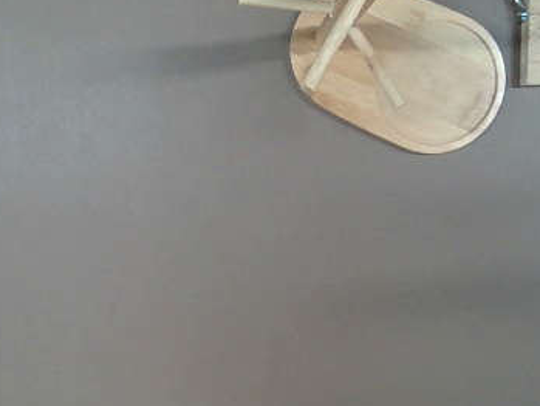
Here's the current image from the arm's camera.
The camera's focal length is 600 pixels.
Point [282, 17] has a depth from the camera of 61.7 cm.
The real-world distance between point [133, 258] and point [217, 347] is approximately 13.3 cm.
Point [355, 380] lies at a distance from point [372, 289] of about 10.4 cm.
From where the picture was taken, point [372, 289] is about 64.5 cm away.
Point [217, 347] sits 64.3 cm from the camera.
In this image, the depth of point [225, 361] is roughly 64.5 cm.
